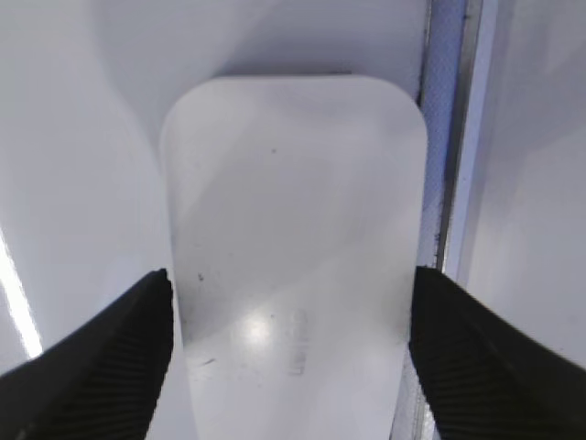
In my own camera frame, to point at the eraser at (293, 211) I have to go up.
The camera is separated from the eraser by 11.1 cm.
